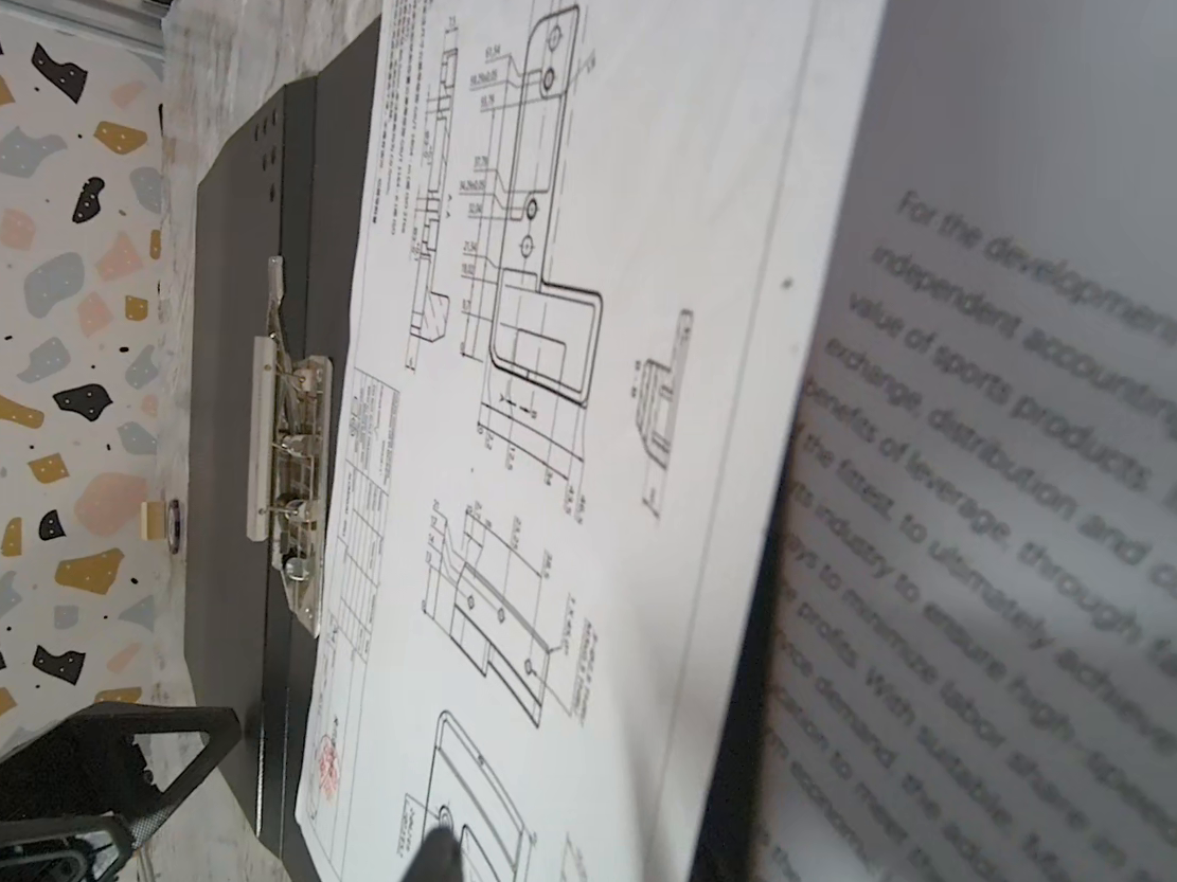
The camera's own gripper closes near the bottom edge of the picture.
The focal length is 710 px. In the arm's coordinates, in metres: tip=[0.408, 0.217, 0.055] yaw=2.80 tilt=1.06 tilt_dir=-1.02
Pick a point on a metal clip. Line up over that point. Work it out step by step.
Metal clip: at (291, 383)
Going straight down, the gripper lands at: (722, 805)
Error right in the picture ≈ -0.198 m
Error up in the picture ≈ 0.095 m
Picture right, in the arm's axes = (cos(yaw), sin(yaw)) = (cos(2.80), sin(2.80)) = (-0.942, 0.335)
Picture up, in the arm's axes = (-sin(yaw), cos(yaw)) = (-0.335, -0.942)
Move = error right · picture right + error up · picture up = -0.198 · (-0.942, 0.335) + 0.095 · (-0.335, -0.942) = (0.155, -0.156) m
New position = tip + move = (0.408, 0.217) + (0.155, -0.156) = (0.563, 0.061) m
Distance to move = √(0.155² + (-0.156)²) = 0.220 m
Lined up before moving (within 0.02 m)? 0.220 ≥ 0.02, so no
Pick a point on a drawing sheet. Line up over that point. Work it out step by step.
Drawing sheet: at (629, 17)
Going straight down, the gripper lands at: (722, 805)
Error right in the picture ≈ -0.009 m
Error up in the picture ≈ 0.127 m
Picture right, in the arm's axes = (cos(yaw), sin(yaw)) = (cos(2.80), sin(2.80)) = (-0.942, 0.335)
Picture up, in the arm's axes = (-sin(yaw), cos(yaw)) = (-0.335, -0.942)
Move = error right · picture right + error up · picture up = -0.009 · (-0.942, 0.335) + 0.127 · (-0.335, -0.942) = (-0.034, -0.123) m
New position = tip + move = (0.408, 0.217) + (-0.034, -0.123) = (0.374, 0.094) m
Distance to move = √((-0.034)² + (-0.123)²) = 0.128 m
Lined up before moving (within 0.02 m)? 0.128 ≥ 0.02, so no
